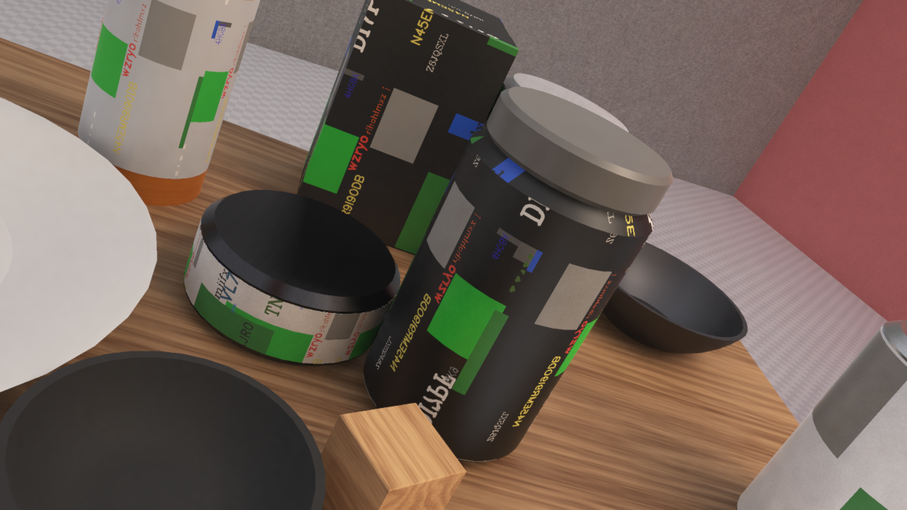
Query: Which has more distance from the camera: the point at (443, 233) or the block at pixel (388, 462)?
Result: the point at (443, 233)
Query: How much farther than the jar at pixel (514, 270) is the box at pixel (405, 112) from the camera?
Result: Approximately 13.3 centimetres.
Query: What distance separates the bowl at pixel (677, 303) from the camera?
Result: Estimated at 49.0 centimetres.
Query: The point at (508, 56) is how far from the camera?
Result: 36.5 centimetres from the camera.
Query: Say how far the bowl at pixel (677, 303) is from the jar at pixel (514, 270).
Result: Just about 27.9 centimetres.
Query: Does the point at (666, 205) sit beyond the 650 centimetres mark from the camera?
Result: no
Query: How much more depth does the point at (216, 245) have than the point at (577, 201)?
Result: It's 4.5 centimetres deeper.
